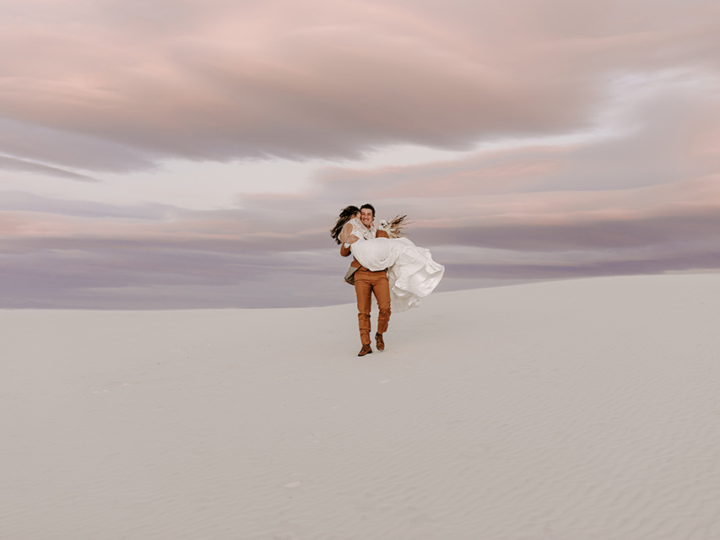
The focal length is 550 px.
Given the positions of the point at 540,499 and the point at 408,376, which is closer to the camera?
the point at 540,499

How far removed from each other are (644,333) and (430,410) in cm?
564

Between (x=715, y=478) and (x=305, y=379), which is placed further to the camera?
(x=305, y=379)

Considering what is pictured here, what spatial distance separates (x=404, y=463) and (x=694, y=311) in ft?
32.0

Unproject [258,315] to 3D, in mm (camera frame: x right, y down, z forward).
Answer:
(-3542, 1585, 19464)

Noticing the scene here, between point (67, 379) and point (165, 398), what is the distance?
3.38m

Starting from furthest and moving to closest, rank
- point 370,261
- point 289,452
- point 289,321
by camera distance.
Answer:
1. point 289,321
2. point 370,261
3. point 289,452

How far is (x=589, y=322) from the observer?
1132 cm

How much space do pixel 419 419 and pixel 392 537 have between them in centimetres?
244

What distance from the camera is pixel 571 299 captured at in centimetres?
1493

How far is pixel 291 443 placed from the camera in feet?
18.5

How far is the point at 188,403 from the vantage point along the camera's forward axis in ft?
25.1

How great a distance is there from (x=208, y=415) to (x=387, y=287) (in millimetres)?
3884

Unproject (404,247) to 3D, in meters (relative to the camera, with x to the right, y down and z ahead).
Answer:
(0.78, -0.39, 9.66)

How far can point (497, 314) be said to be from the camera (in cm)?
1352

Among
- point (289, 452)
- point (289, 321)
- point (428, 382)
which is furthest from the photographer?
point (289, 321)

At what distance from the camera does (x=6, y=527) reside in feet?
14.0

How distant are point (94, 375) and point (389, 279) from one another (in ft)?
19.1

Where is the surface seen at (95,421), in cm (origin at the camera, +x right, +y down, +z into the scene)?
(-339, 195, 717)

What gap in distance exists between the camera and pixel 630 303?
44.4 feet

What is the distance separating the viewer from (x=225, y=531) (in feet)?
12.6

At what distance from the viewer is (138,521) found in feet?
13.6

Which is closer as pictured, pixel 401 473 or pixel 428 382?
pixel 401 473
